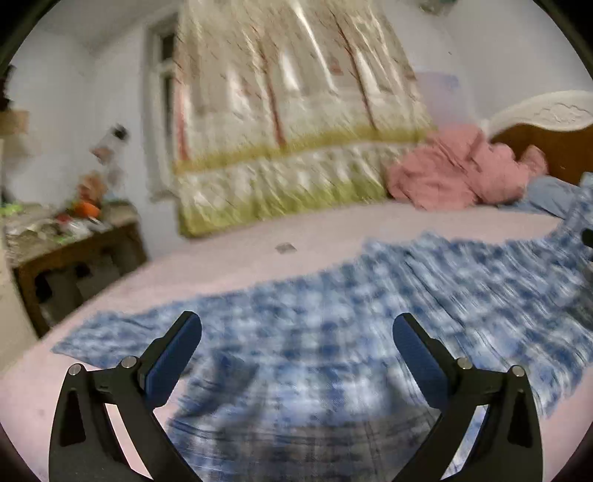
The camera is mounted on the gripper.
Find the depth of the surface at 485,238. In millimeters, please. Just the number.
404

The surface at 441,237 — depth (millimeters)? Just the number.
415

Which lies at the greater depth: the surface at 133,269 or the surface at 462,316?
surface at 133,269

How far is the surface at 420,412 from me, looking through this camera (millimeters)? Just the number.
125

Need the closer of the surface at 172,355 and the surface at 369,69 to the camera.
surface at 172,355

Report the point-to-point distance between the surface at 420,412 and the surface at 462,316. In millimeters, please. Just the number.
152

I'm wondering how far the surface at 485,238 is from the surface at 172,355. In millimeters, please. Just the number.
608

